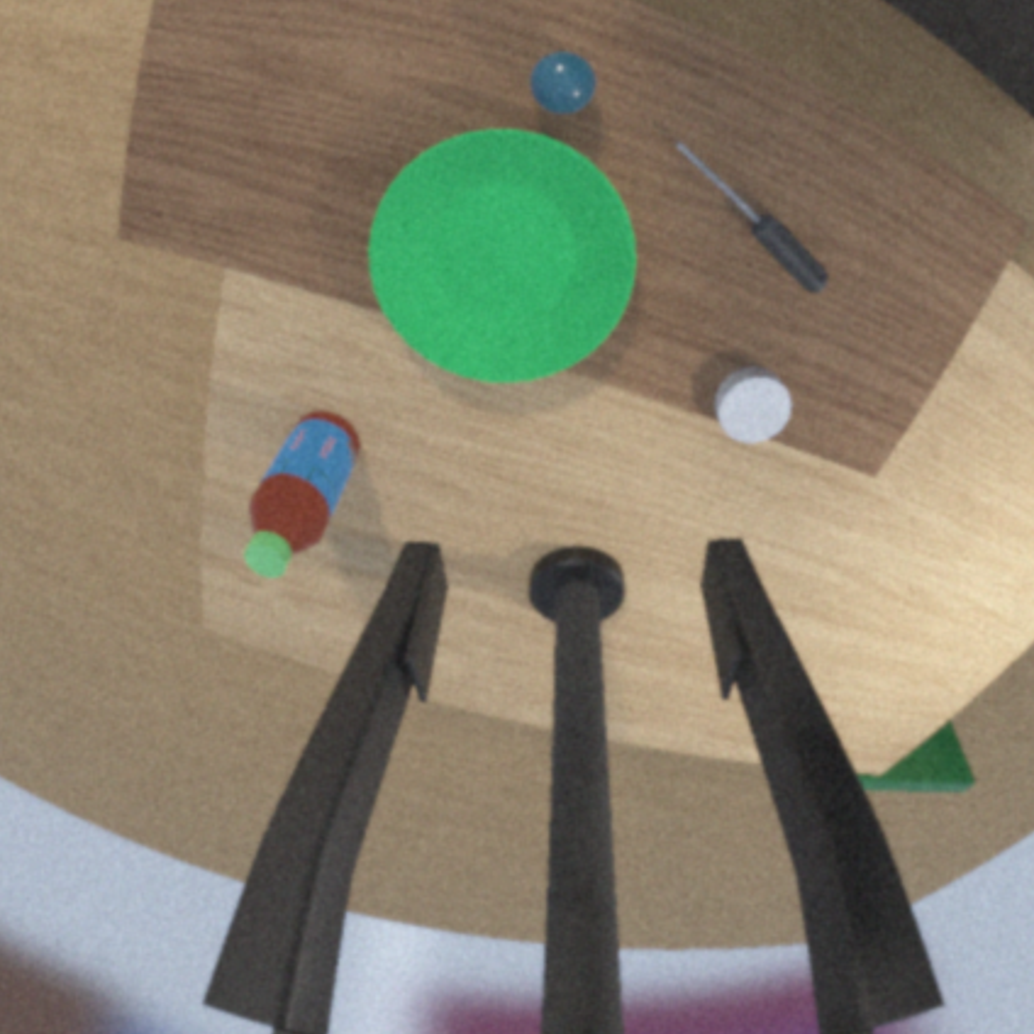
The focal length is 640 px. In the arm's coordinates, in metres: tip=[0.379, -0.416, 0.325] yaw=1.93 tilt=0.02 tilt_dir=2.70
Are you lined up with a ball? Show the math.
Ball: at (562, 81)
Going straight down, the gripper lands at: (568, 243)
Offset right in the picture ~ -0.002 m
Offset up in the picture ~ 0.110 m
Picture right, in the arm's axes = (cos(yaw), sin(yaw)) = (cos(1.93), sin(1.93)) = (-0.352, 0.936)
Picture up, in the arm's axes = (-sin(yaw), cos(yaw)) = (-0.936, -0.352)
Move = offset right * picture right + offset up * picture up = -0.002 * (-0.352, 0.936) + 0.110 * (-0.936, -0.352) = (-0.102, -0.041) m
New position = tip + move = (0.379, -0.416) + (-0.102, -0.041) = (0.277, -0.457) m
Distance to move = sqrt((-0.102)**2 + (-0.041)**2) = 0.110 m
Lined up (within 0.02 m)? 0.110 >= 0.02, so no
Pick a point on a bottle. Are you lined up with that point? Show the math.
Bottle: at (301, 491)
Going straight down, the gripper lands at: (568, 243)
Offset right in the picture ~ -0.185 m
Offset up in the picture ~ -0.134 m
Picture right, in the arm's axes = (cos(yaw), sin(yaw)) = (cos(1.93), sin(1.93)) = (-0.352, 0.936)
Picture up, in the arm's axes = (-sin(yaw), cos(yaw)) = (-0.936, -0.352)
Move = offset right * picture right + offset up * picture up = -0.185 * (-0.352, 0.936) + (-0.134) * (-0.936, -0.352) = (0.191, -0.126) m
New position = tip + move = (0.379, -0.416) + (0.191, -0.126) = (0.570, -0.542) m
Distance to move = sqrt(0.191**2 + (-0.126)**2) = 0.229 m
Lined up (within 0.02 m)? 0.229 >= 0.02, so no
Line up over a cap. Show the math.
Cap: at (752, 406)
Going straight down, the gripper lands at: (568, 243)
Offset right in the picture ~ 0.136 m
Offset up in the picture ~ -0.121 m
Picture right, in the arm's axes = (cos(yaw), sin(yaw)) = (cos(1.93), sin(1.93)) = (-0.352, 0.936)
Picture up, in the arm's axes = (-sin(yaw), cos(yaw)) = (-0.936, -0.352)
Move = offset right * picture right + offset up * picture up = 0.136 * (-0.352, 0.936) + (-0.121) * (-0.936, -0.352) = (0.065, 0.170) m
New position = tip + move = (0.379, -0.416) + (0.065, 0.170) = (0.444, -0.246) m
Distance to move = sqrt(0.065**2 + 0.170**2) = 0.182 m
Lined up before the move (within 0.02 m)? 0.182 >= 0.02, so no
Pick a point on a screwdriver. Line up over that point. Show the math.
Screwdriver: at (774, 237)
Going straight down, the gripper lands at: (568, 243)
Offset right in the picture ~ 0.137 m
Offset up in the picture ~ 0.010 m
Picture right, in the arm's axes = (cos(yaw), sin(yaw)) = (cos(1.93), sin(1.93)) = (-0.352, 0.936)
Picture up, in the arm's axes = (-sin(yaw), cos(yaw)) = (-0.936, -0.352)
Move = offset right * picture right + offset up * picture up = 0.137 * (-0.352, 0.936) + 0.010 * (-0.936, -0.352) = (-0.058, 0.125) m
New position = tip + move = (0.379, -0.416) + (-0.058, 0.125) = (0.321, -0.291) m
Distance to move = sqrt((-0.058)**2 + 0.125**2) = 0.138 m
Lined up before the move (within 0.02 m)? 0.138 >= 0.02, so no
